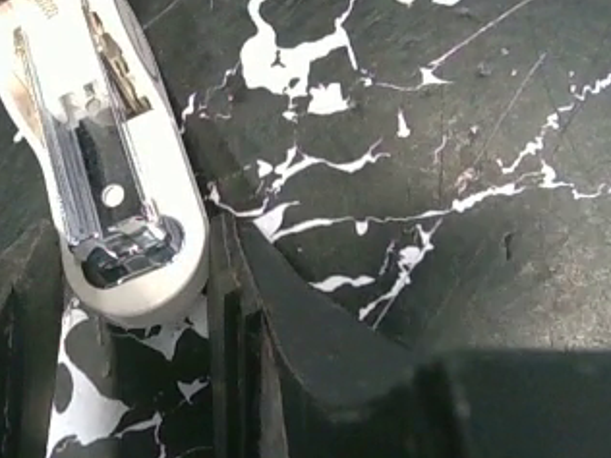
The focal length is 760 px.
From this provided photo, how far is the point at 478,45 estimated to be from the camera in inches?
5.80

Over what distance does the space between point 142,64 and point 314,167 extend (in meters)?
0.04

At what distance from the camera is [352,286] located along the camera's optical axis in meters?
0.15

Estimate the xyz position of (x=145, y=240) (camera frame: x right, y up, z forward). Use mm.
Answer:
(-28, -2, 130)

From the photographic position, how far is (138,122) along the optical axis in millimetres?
137

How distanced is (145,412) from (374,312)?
0.05 metres

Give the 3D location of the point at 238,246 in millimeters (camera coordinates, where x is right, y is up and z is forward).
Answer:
(-11, -3, 125)

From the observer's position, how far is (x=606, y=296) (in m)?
0.14

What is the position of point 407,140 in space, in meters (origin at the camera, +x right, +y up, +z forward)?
(0.019, 0.017, 0.149)

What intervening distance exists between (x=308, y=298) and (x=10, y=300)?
0.04 meters

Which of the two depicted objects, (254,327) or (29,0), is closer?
(254,327)

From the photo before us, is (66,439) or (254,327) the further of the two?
(66,439)

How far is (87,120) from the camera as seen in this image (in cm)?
13.5

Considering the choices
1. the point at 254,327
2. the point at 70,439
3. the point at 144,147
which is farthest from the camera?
the point at 70,439

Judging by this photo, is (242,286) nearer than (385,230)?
Yes

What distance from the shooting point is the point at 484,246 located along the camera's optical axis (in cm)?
14.7

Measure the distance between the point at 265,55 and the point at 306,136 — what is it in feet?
0.06

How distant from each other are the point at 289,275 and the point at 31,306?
38mm

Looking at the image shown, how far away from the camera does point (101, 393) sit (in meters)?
0.16

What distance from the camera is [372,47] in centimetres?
15.1

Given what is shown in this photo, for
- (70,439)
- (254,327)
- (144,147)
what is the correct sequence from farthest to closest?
1. (70,439)
2. (144,147)
3. (254,327)

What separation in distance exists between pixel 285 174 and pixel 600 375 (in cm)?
11.8

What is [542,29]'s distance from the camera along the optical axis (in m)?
0.15
